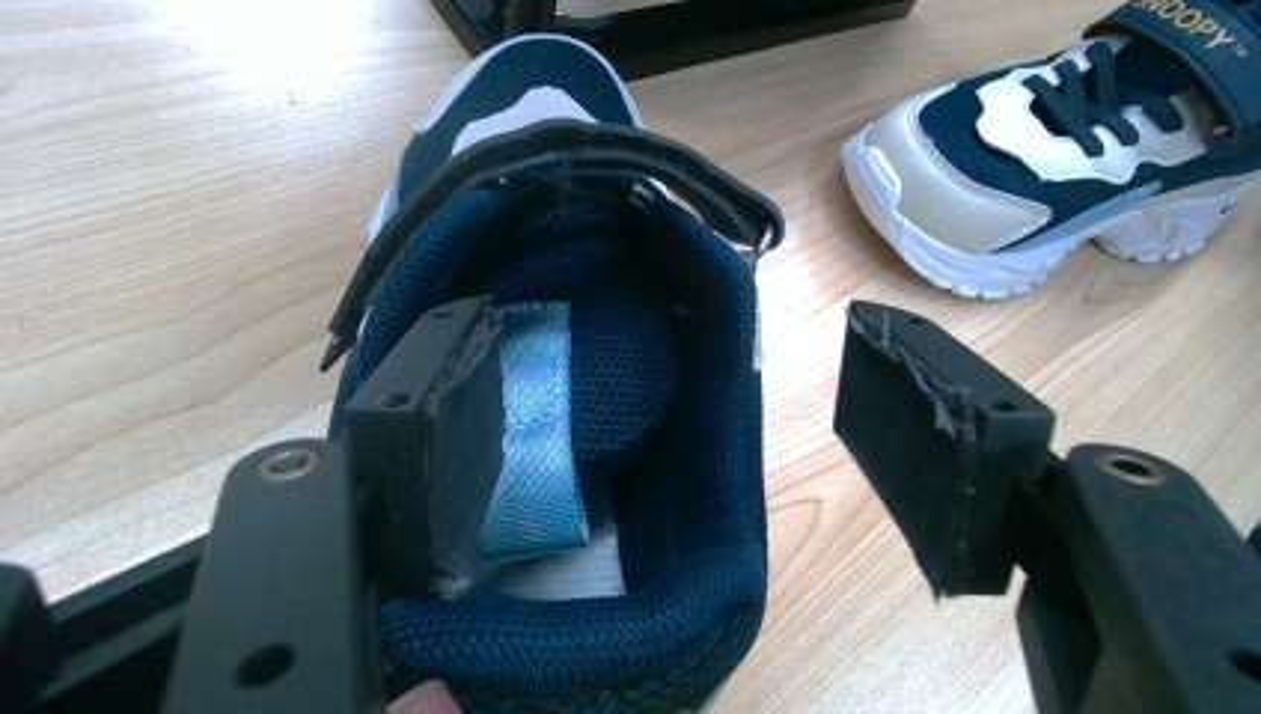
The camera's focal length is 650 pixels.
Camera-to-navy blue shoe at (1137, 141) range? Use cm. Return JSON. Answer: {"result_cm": 25.0}
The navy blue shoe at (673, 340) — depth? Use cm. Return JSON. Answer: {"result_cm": 13.8}
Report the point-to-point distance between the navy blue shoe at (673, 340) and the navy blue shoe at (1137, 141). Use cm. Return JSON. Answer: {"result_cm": 23.5}
